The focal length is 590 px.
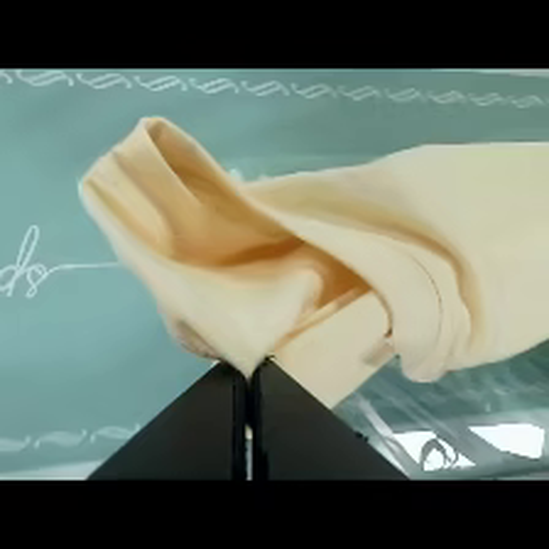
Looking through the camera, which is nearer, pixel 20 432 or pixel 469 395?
pixel 20 432

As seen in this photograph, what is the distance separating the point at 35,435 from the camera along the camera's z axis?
38.5 centimetres

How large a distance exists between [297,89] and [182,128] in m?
0.085

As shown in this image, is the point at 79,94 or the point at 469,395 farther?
the point at 469,395

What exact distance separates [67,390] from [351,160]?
0.251m

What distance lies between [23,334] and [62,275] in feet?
0.147

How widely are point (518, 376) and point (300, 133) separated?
27.1 cm

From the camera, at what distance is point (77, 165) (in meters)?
0.369

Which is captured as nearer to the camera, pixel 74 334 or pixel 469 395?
pixel 74 334

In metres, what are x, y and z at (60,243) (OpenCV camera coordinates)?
(-0.124, -0.025, 0.373)

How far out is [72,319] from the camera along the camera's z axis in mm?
381

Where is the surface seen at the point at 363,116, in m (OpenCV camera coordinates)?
(0.077, -0.119, 0.418)

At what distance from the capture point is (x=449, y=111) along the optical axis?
0.436 metres

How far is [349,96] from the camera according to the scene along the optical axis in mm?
413

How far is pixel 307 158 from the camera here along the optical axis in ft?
1.345

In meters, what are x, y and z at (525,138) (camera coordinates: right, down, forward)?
(0.210, -0.113, 0.458)

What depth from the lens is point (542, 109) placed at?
458 millimetres

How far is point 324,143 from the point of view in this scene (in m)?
0.412

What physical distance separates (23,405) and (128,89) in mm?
214

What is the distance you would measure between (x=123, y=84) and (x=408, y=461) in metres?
0.356

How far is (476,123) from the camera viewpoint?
44.4 centimetres
